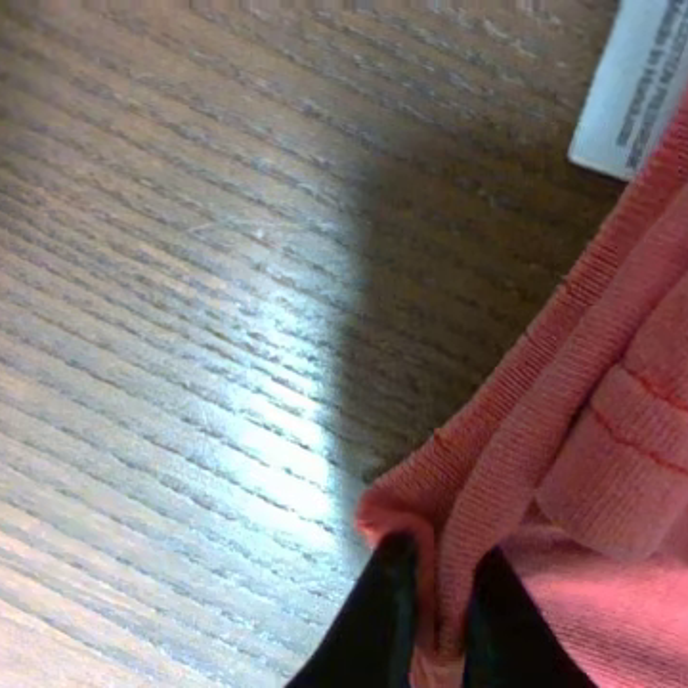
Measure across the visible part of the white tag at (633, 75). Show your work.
Actual size ≈ 1.1 cm
Edges: (600, 62), (681, 95)
Apparent size = √((681 - 600)² + (95 - 62)²) = 87 px
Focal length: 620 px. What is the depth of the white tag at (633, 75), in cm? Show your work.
Depth = focal length · actual size / apparent size = 620 · 1.1 / 87 = 7.8 cm
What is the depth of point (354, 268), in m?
0.088
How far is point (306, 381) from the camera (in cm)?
9.4
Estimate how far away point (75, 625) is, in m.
0.115
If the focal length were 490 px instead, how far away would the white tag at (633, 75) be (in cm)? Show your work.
Depth = focal length · actual size / apparent size = 490 · 1.1 / 87 = 6.2 cm
